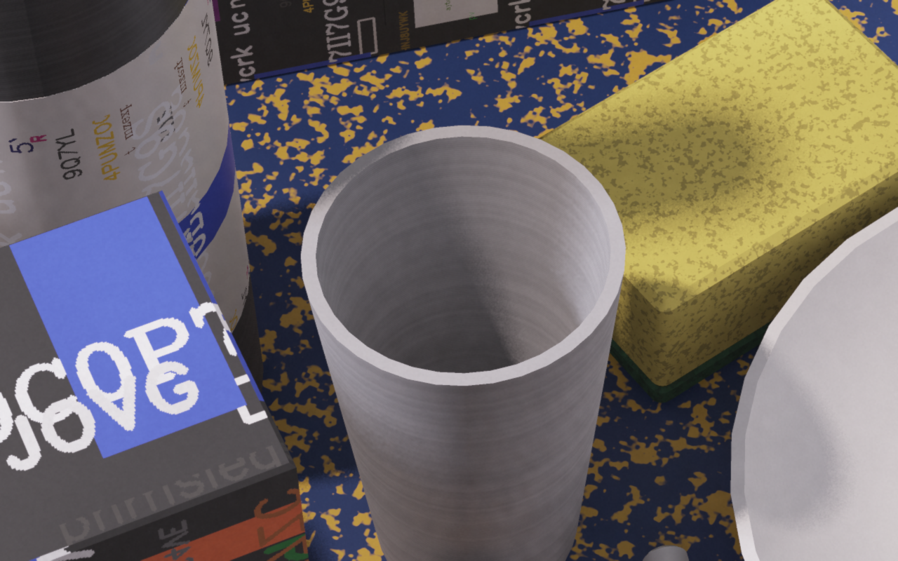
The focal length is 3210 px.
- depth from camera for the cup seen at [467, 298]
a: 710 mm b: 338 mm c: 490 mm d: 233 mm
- a
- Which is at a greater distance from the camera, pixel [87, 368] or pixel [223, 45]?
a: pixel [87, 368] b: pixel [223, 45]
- b
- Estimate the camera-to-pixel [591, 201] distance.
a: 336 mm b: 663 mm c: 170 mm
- b
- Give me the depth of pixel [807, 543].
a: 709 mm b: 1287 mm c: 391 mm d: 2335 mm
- a
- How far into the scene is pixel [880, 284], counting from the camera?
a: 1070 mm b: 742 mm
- b
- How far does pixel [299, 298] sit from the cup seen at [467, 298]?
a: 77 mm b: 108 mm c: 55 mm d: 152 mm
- a
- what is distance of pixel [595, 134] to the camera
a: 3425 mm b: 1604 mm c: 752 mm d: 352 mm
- c
